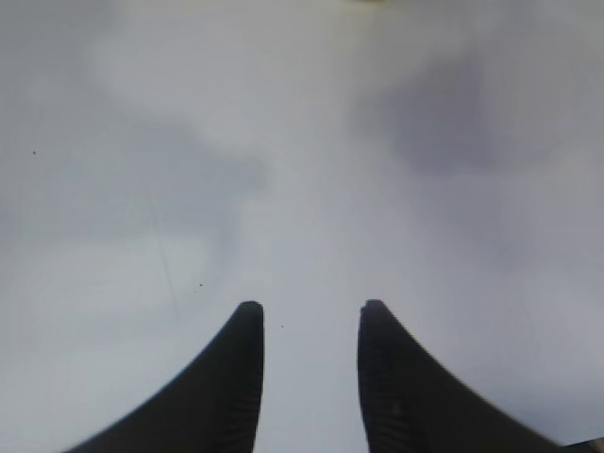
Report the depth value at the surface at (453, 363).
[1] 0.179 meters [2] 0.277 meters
2

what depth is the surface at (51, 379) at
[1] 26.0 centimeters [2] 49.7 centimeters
1

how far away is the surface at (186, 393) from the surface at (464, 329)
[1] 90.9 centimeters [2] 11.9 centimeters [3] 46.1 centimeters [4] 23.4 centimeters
4

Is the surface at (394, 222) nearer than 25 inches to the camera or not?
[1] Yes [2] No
1

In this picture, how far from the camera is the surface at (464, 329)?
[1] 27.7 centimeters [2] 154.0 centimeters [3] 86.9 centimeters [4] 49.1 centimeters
1

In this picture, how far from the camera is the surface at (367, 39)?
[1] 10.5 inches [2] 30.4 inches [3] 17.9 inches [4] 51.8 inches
1

